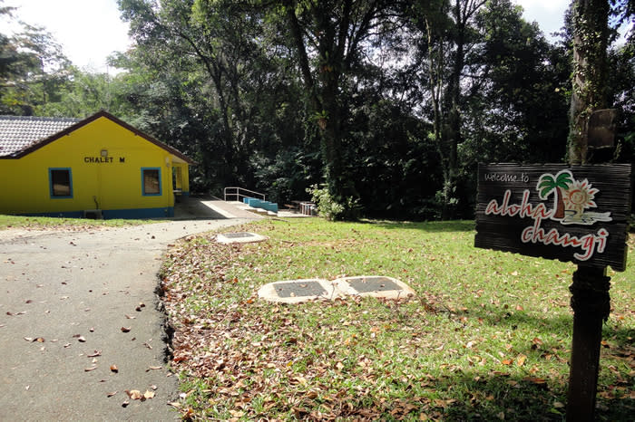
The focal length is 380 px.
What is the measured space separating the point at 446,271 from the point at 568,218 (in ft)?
16.4

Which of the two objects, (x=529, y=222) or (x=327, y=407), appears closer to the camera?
(x=529, y=222)

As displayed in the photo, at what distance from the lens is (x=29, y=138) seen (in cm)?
1812

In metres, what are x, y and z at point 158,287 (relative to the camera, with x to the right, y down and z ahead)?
(-2.68, 1.29, 6.45)

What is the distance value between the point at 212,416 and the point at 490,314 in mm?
3791

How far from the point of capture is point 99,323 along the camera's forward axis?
16.0ft

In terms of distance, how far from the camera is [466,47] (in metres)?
22.8

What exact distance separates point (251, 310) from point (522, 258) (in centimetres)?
605

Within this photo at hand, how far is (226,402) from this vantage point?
3.48m

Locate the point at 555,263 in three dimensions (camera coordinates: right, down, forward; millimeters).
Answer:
(4822, 1075, 7766)

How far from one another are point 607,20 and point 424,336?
8.32 m

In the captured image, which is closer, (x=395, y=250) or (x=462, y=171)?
(x=395, y=250)

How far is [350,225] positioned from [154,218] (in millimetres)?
9827

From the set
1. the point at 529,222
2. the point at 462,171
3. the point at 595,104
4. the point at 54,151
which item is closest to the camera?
the point at 529,222

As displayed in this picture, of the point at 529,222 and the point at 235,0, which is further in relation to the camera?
the point at 235,0

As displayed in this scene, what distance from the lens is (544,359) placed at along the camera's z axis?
12.9 ft

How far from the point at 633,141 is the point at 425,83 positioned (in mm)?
12907

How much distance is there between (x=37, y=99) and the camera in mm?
47875

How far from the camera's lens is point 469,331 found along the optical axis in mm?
4664

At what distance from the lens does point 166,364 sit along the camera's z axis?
4.03m

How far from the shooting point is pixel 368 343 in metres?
4.42

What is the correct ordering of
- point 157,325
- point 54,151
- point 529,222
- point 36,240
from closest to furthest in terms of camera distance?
point 529,222
point 157,325
point 36,240
point 54,151

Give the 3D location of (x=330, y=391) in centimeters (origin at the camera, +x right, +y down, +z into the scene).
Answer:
(12, 168, 355)
